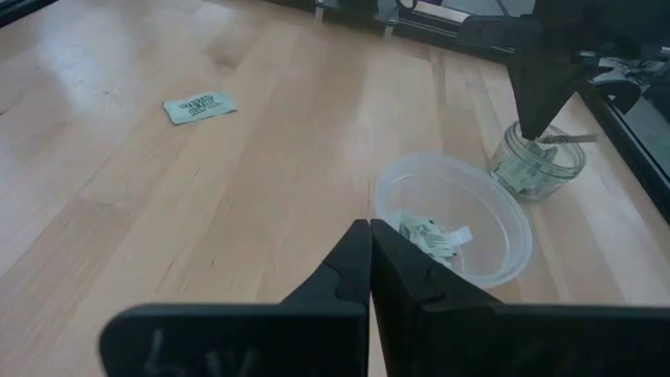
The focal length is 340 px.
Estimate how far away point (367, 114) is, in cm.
37.0
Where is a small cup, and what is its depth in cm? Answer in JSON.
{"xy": [534, 167], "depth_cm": 30.1}
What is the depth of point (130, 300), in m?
0.20
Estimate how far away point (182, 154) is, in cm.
28.0
